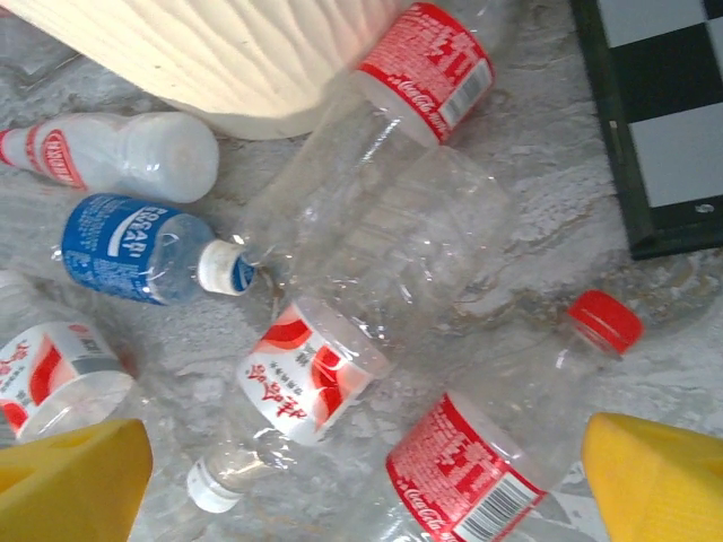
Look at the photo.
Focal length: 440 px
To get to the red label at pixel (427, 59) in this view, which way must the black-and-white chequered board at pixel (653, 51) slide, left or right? Left.
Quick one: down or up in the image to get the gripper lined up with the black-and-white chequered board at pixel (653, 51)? Up.
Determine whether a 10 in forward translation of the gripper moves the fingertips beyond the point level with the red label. Yes.
